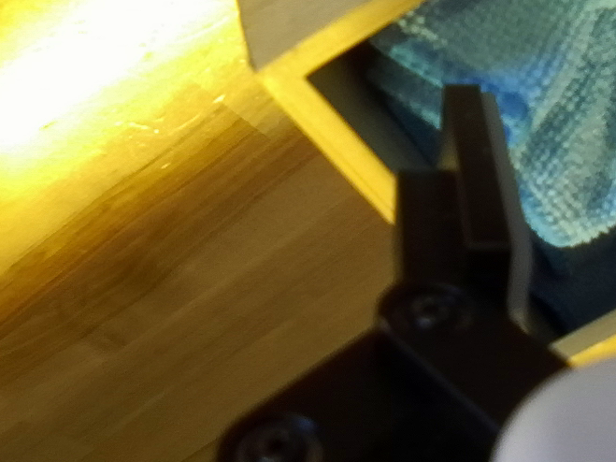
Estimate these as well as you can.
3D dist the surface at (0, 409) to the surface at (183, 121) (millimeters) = 186
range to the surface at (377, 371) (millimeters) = 103
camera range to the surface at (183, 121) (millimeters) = 365
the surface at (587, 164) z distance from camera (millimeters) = 189
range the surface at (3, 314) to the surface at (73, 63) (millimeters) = 133
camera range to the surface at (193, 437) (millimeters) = 524
